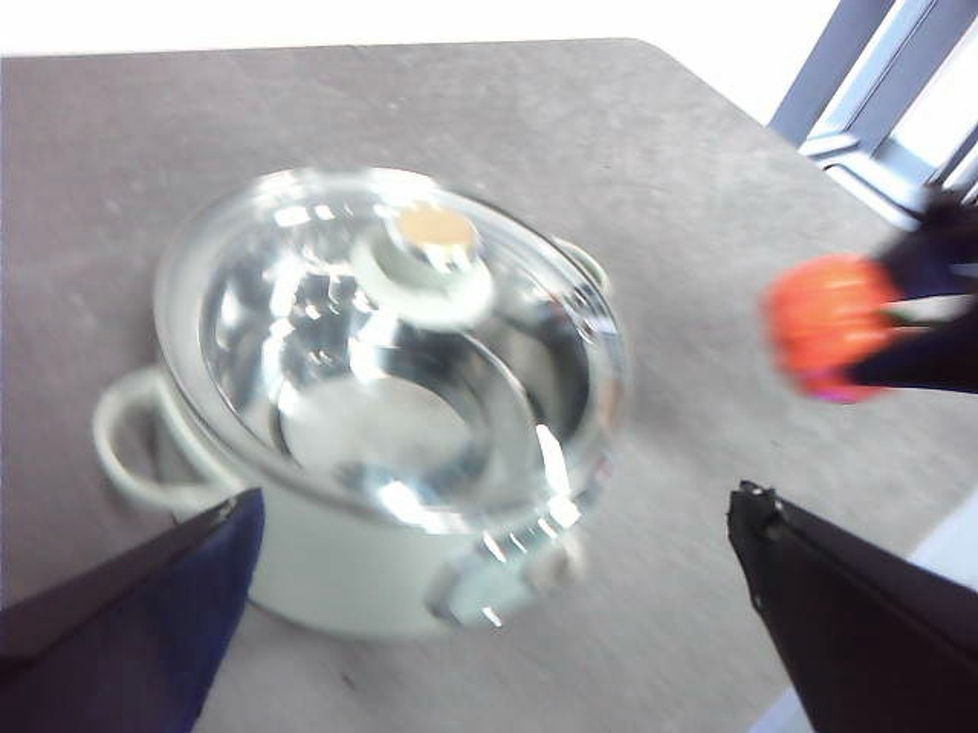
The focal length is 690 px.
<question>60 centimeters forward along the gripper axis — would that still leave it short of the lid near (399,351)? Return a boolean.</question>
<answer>False</answer>
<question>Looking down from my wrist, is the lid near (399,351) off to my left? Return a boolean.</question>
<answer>True</answer>
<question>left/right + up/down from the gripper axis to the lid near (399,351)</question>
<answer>Left: 7.1 centimeters, then down: 8.9 centimeters</answer>
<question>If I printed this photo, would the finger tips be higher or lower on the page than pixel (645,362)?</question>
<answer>Lower</answer>
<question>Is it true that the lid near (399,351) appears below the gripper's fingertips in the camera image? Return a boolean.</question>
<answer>False</answer>
